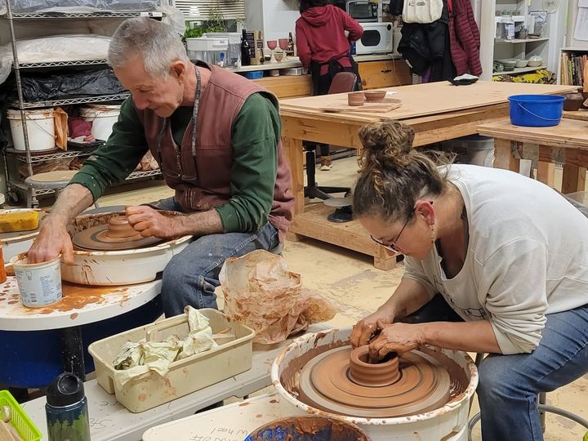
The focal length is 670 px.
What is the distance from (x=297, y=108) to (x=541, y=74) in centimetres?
452

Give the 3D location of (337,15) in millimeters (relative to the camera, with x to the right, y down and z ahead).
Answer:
(417, -1950, 6354)

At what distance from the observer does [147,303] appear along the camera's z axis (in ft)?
7.09

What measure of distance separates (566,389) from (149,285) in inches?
66.7

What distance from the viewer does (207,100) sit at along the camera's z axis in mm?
2275

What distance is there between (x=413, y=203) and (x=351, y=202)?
0.15m

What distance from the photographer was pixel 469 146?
4712 millimetres

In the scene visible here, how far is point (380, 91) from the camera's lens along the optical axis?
4.28 m

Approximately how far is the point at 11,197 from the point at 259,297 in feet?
14.6

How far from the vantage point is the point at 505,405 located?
5.19 feet

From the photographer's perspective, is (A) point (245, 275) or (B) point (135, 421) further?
(A) point (245, 275)

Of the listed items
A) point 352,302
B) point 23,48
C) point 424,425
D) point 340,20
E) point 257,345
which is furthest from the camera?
point 340,20

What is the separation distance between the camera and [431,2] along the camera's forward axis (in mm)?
6510

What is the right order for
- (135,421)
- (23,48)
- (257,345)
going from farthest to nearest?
(23,48)
(257,345)
(135,421)

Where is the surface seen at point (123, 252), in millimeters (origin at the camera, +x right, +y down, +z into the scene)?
(-489, 93, 1967)

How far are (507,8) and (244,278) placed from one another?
6.84m

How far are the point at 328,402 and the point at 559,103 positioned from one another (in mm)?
2528

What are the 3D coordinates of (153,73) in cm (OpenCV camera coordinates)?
(-44, -46, 213)

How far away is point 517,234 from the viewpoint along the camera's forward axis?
1501mm

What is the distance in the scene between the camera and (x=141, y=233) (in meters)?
2.10

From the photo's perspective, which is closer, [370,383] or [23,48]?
[370,383]

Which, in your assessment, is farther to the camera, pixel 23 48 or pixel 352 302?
pixel 23 48

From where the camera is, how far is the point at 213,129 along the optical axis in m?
2.27
